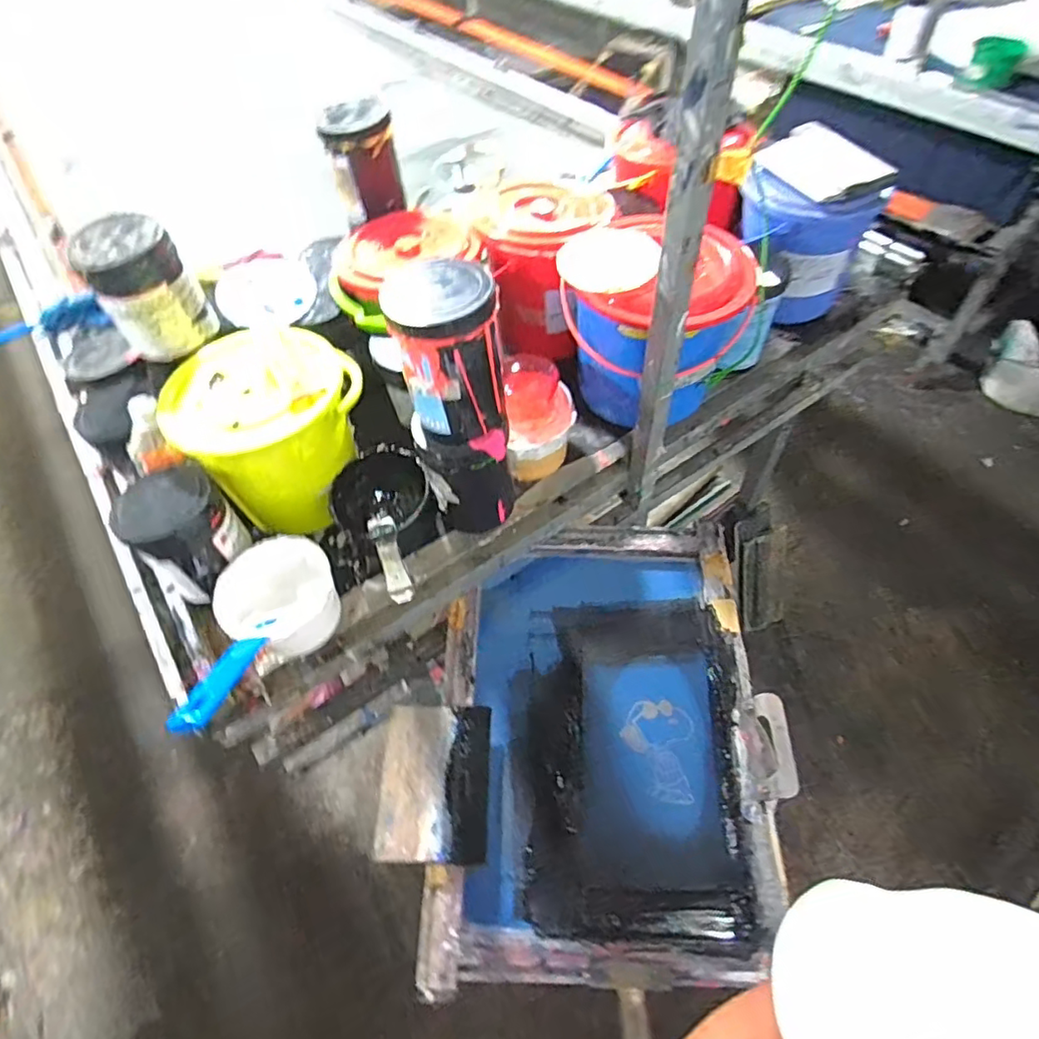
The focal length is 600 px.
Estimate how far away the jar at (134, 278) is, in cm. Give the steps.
Edges: (95, 219), (191, 354)
Real span ≈ 20.2 cm
Span in pixels = √((191 - 95)² + (354 - 219)²) = 166 px
Distance from the camera = focal length · real span / span in pixels = 600 · 20.2 / 166 = 73.0 cm
